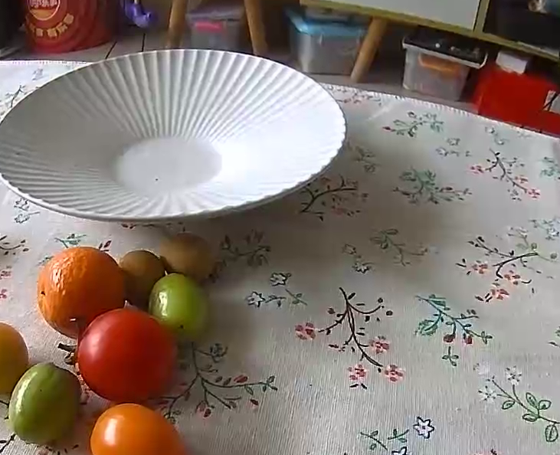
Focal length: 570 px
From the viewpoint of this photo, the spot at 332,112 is 0.346 meters away.
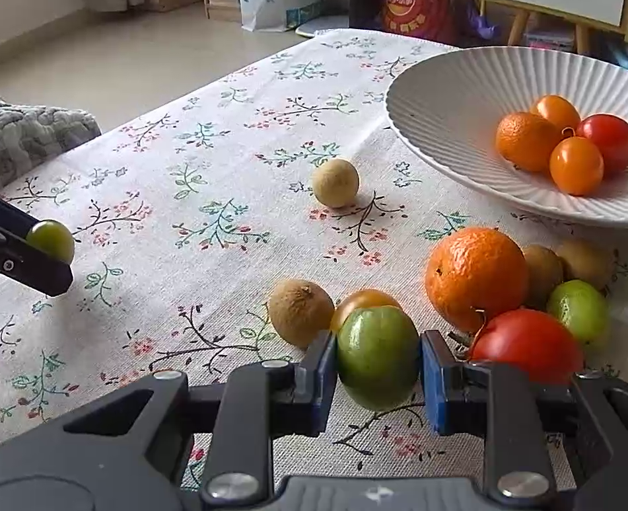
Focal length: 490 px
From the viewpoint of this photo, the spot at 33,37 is 1.824 meters away.
